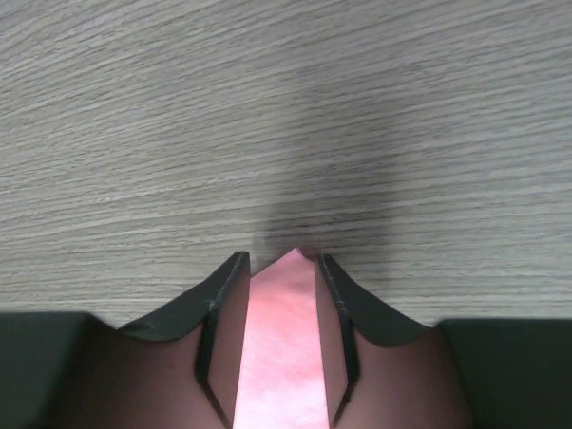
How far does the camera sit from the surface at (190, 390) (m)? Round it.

I'd estimate 0.06 metres.

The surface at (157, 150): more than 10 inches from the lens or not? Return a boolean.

false

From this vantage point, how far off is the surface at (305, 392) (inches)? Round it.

The camera is 7 inches from the surface at (305, 392).

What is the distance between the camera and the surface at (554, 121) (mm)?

Around 114 millimetres.

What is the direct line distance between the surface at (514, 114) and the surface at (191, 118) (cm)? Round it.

Best guess: 12 centimetres.

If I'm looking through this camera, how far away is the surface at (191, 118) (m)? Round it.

0.16 metres, roughly.

